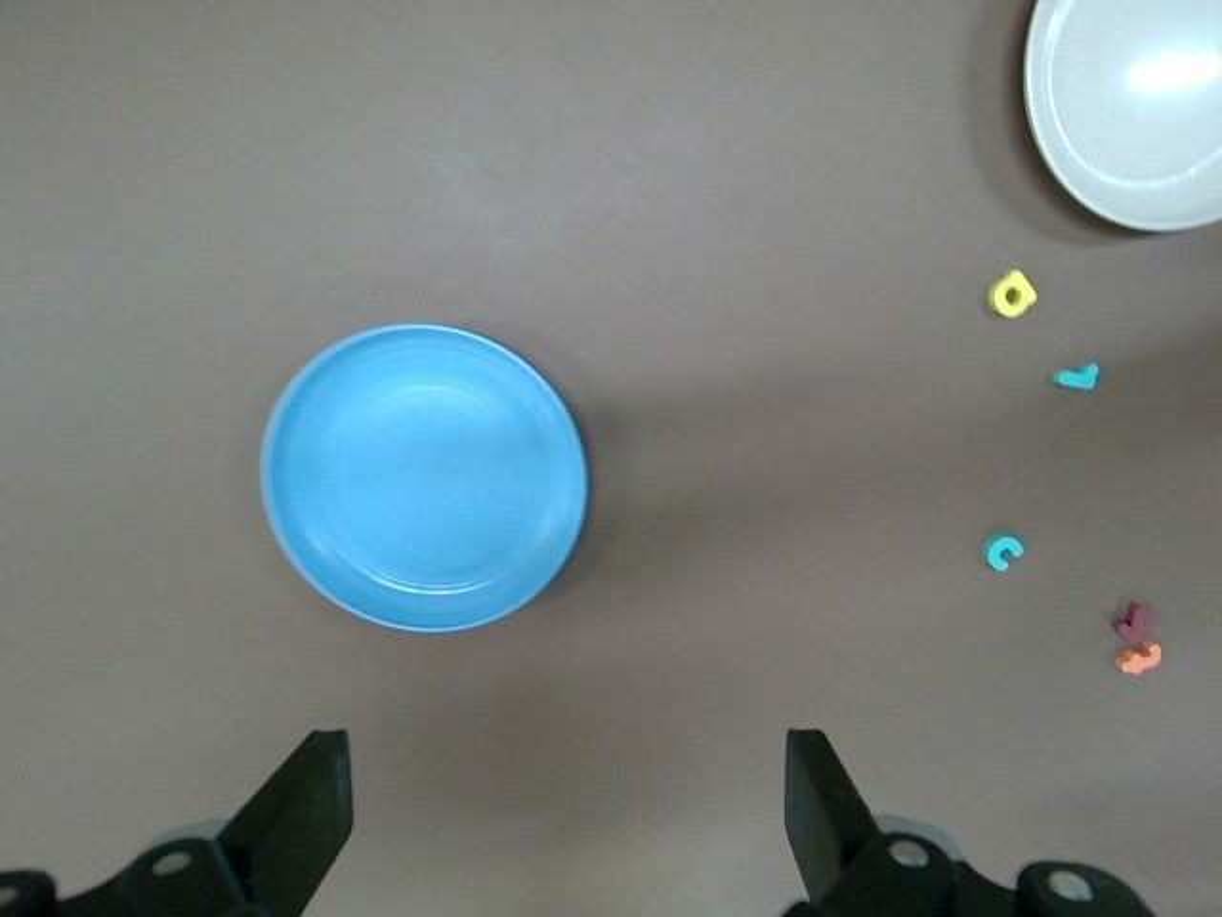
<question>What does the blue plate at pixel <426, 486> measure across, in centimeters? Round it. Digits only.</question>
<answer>20</answer>
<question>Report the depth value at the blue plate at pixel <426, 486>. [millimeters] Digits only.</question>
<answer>478</answer>
